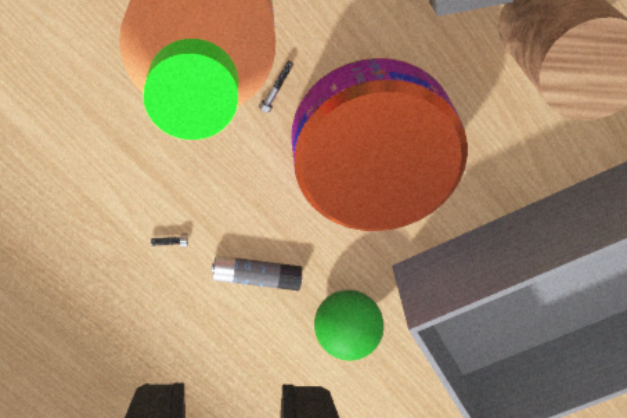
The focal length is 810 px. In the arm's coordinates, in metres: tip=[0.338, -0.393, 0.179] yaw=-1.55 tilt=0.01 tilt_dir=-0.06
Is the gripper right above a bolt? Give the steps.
Bolt: pixel (267, 103)
Spot straight below the gripper: (238, 60)
Gap right in the image ≈ 0.015 m
Gap up in the image ≈ -0.072 m
Image right, in the arm's axes = (cos(yaw), sin(yaw)) = (cos(-1.55), sin(-1.55)) = (0.021, -1.000)
Image up, in the arm's axes = (-sin(yaw), cos(yaw)) = (1.000, 0.021)
Move = gap right × image right + gap up × image up = 0.015 × (0.021, -1.000) + (-0.072) × (1.000, 0.021) = (-0.072, -0.017) m
Goal = tip + move = (0.338, -0.393) + (-0.072, -0.017) = (0.266, -0.410) m
Length of the move = √((-0.072)² + (-0.017)²) = 0.074 m
Lined up (within 0.02 m)? 0.074 ≥ 0.02, so no
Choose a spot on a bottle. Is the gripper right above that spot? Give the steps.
Bottle: pixel (200, 22)
Spot straight below the gripper: (238, 60)
Gap right in the image ≈ -0.013 m
Gap up in the image ≈ 0.012 m
Image right, in the arm's axes = (cos(yaw), sin(yaw)) = (cos(-1.55), sin(-1.55)) = (0.021, -1.000)
Image up, in the arm's axes = (-sin(yaw), cos(yaw)) = (1.000, 0.021)
Move = gap right × image right + gap up × image up = -0.013 × (0.021, -1.000) + 0.012 × (1.000, 0.021) = (0.012, 0.013) m
Goal = tip + move = (0.338, -0.393) + (0.012, 0.013) = (0.350, -0.380) m
Length of the move = √(0.012² + 0.013²) = 0.018 m
Lined up (within 0.02 m)? 0.018 < 0.02, so yes
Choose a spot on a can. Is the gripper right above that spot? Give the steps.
Can: pixel (378, 144)
Spot straight below the gripper: (238, 60)
Gap right in the image ≈ 0.067 m
Gap up in the image ≈ -0.078 m
Image right, in the arm's axes = (cos(yaw), sin(yaw)) = (cos(-1.55), sin(-1.55)) = (0.021, -1.000)
Image up, in the arm's axes = (-sin(yaw), cos(yaw)) = (1.000, 0.021)
Move = gap right × image right + gap up × image up = 0.067 × (0.021, -1.000) + (-0.078) × (1.000, 0.021) = (-0.077, -0.069) m
Goal = tip + move = (0.338, -0.393) + (-0.077, -0.069) = (0.261, -0.462) m
Length of the move = √((-0.077)² + (-0.069)²) = 0.103 m
Lined up (within 0.02 m)? 0.103 ≥ 0.02, so no
